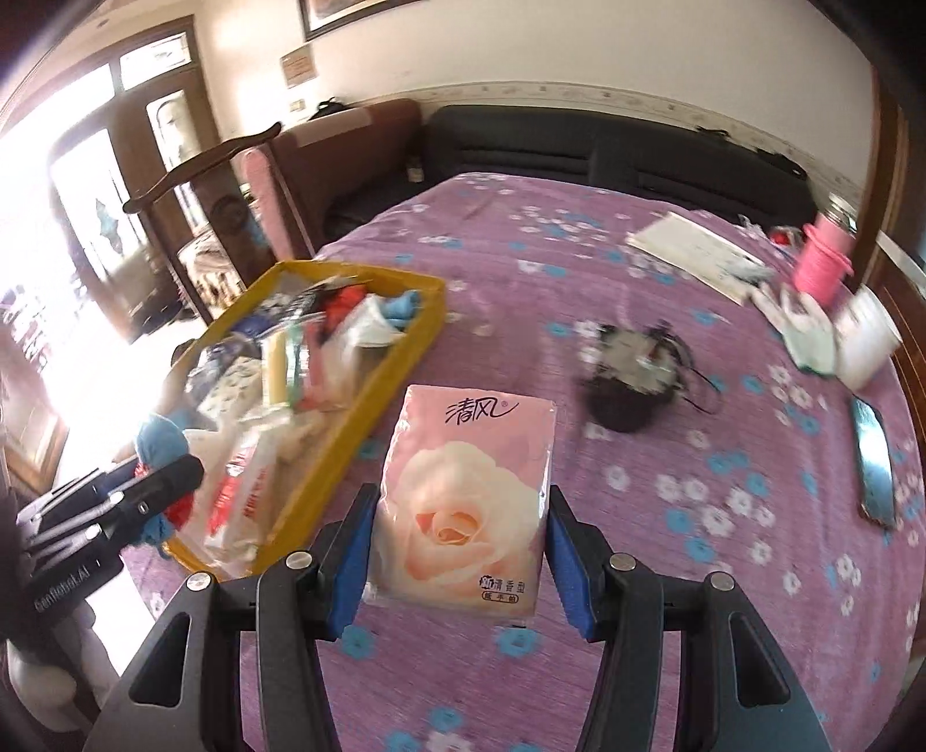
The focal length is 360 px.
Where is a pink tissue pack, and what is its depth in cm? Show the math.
Location: (463, 498)
Opposite edges: (380, 490), (546, 513)
Span in pixels = √((546 − 380)² + (513 − 490)²) = 168 px
Physical span ≈ 5.2 cm
Depth = focal length × physical span ÷ span in pixels = 360 × 5.2 ÷ 168 = 11.1 cm
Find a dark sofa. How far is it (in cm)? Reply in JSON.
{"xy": [608, 151], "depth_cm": 107.1}
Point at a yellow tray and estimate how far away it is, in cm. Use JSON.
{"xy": [372, 415], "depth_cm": 25.6}
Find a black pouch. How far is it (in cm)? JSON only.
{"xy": [631, 382], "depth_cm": 21.2}
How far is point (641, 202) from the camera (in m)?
0.525
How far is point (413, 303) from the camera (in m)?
0.293
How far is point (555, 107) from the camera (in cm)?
117.2
